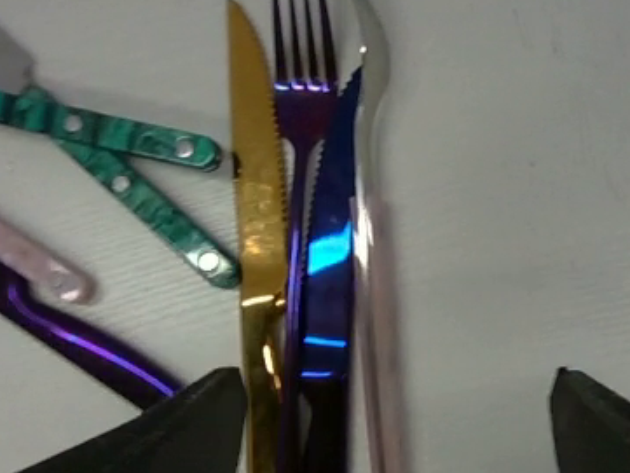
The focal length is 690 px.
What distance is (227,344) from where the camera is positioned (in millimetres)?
251

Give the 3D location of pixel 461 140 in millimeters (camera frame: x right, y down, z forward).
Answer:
(51, -33, 237)

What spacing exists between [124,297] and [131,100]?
75 millimetres

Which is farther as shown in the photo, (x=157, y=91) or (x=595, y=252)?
(x=157, y=91)

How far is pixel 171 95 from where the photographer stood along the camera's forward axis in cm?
26.9

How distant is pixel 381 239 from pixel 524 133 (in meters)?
0.06

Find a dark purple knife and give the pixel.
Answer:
(34, 318)

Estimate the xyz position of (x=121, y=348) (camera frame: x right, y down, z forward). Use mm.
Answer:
(-71, 42, 260)

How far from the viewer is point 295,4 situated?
0.26 m

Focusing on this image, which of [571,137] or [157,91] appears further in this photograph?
[157,91]

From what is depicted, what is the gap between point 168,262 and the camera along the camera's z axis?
0.858 ft

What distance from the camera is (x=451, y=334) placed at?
0.752 ft

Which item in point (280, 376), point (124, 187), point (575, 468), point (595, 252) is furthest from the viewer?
point (124, 187)

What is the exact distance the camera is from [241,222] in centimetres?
25.2

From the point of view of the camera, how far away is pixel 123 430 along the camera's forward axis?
10.8cm

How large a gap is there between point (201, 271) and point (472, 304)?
0.10m

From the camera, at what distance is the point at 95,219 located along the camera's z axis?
27.2 centimetres

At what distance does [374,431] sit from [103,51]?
0.18 meters
